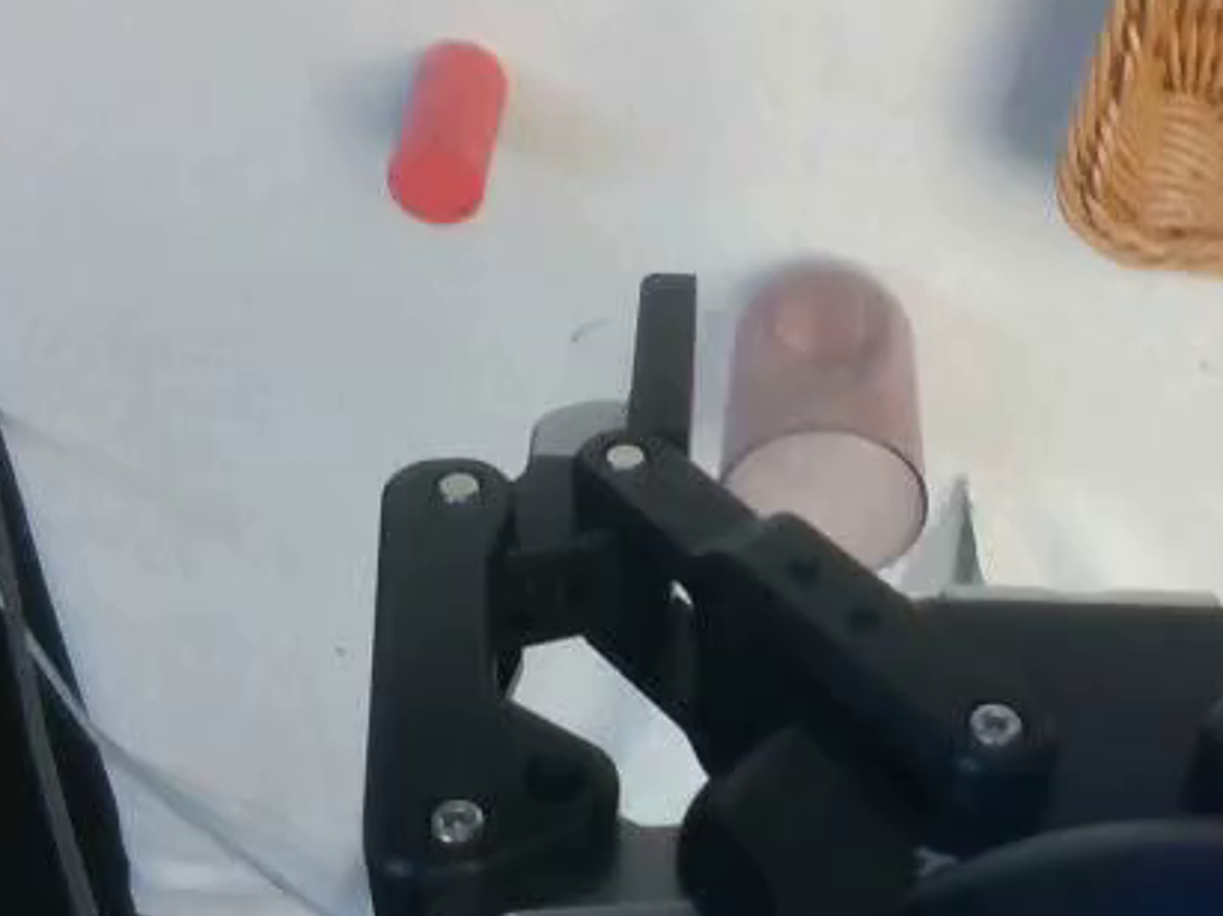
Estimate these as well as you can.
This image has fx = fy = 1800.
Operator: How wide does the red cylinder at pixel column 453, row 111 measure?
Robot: Edge to edge, the red cylinder at pixel column 453, row 111 spans 2.7 centimetres.
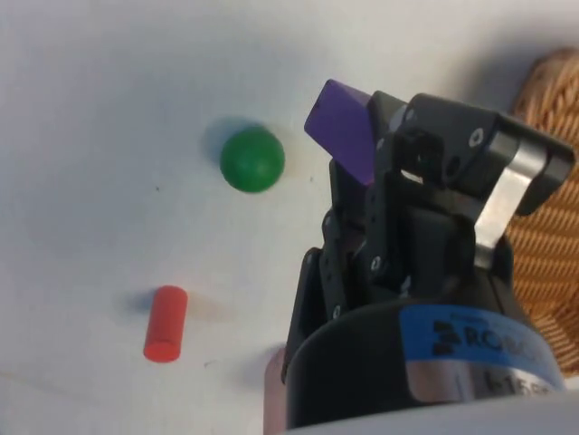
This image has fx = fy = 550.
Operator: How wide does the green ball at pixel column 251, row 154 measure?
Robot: Edge to edge, the green ball at pixel column 251, row 154 spans 4.2 centimetres.
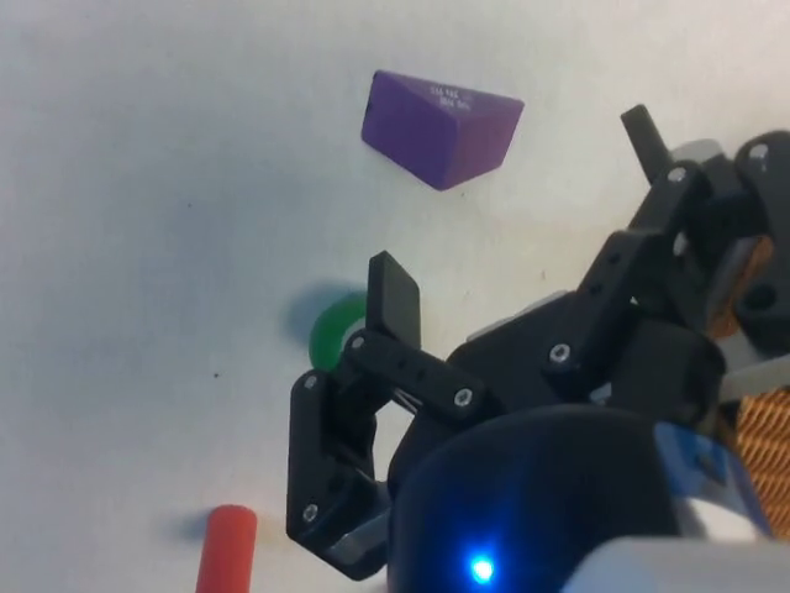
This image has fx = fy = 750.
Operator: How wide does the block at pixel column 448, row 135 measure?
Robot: Edge to edge, the block at pixel column 448, row 135 spans 3.7 centimetres.
